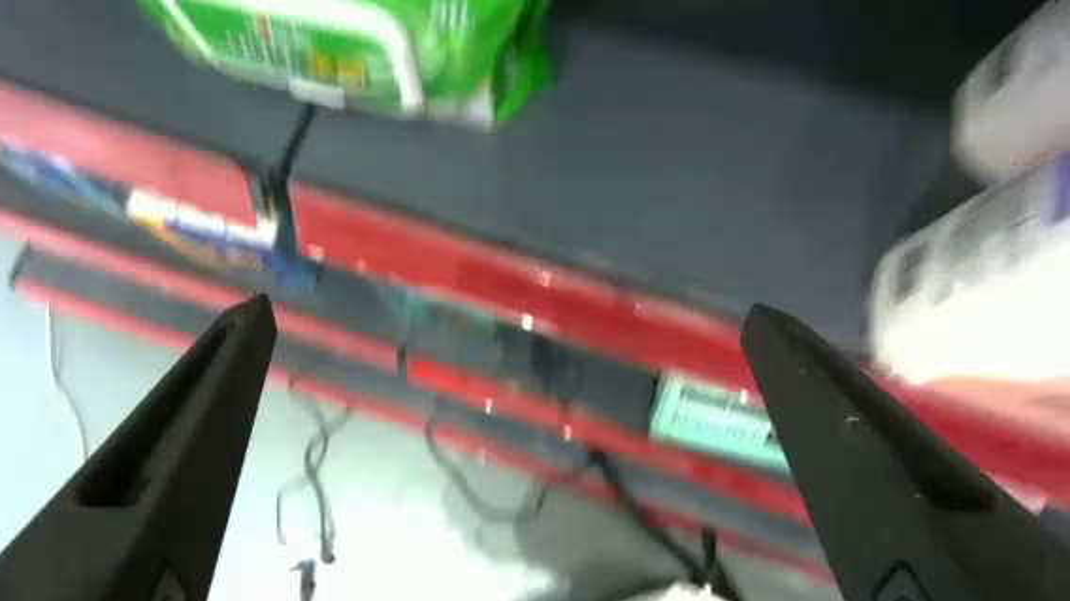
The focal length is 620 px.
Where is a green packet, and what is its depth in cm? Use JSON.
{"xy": [439, 59], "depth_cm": 25.4}
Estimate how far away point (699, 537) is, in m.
1.022
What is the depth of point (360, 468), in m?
1.146
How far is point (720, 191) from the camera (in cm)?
29.7
